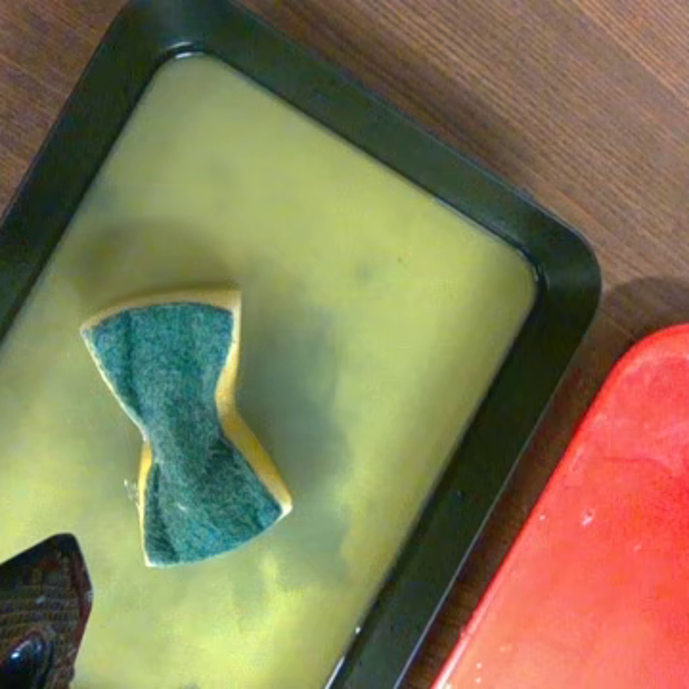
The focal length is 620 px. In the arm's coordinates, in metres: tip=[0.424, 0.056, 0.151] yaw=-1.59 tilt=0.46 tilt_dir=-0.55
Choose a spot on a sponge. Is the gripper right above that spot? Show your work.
Sponge: at (163, 337)
Spot straight below the gripper: (299, 403)
Offset right in the picture ≈ -0.048 m
Offset up in the picture ≈ 0.027 m
Picture right, in the arm's axes = (cos(yaw), sin(yaw)) = (cos(-1.59), sin(-1.59)) = (-0.019, -1.000)
Picture up, in the arm's axes = (-sin(yaw), cos(yaw)) = (1.000, -0.019)
Move = offset right × picture right + offset up × picture up = -0.048 × (-0.019, -1.000) + 0.027 × (1.000, -0.019) = (0.028, 0.047) m
New position = tip + move = (0.424, 0.056) + (0.028, 0.047) = (0.452, 0.103) m
Length of the move = √(0.028² + 0.047²) = 0.055 m
Lined up (within 0.02 m)? 0.055 ≥ 0.02, so no
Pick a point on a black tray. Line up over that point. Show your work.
Black tray: at (159, 29)
Spot straight below the gripper: (299, 403)
Offset right in the picture ≈ -0.050 m
Offset up in the picture ≈ 0.133 m
Picture right, in the arm's axes = (cos(yaw), sin(yaw)) = (cos(-1.59), sin(-1.59)) = (-0.019, -1.000)
Picture up, in the arm's axes = (-sin(yaw), cos(yaw)) = (1.000, -0.019)
Move = offset right × picture right + offset up × picture up = -0.050 × (-0.019, -1.000) + 0.133 × (1.000, -0.019) = (0.134, 0.047) m
New position = tip + move = (0.424, 0.056) + (0.134, 0.047) = (0.558, 0.103) m
Length of the move = √(0.134² + 0.047²) = 0.142 m
Lined up before moving (within 0.02 m)? 0.142 ≥ 0.02, so no
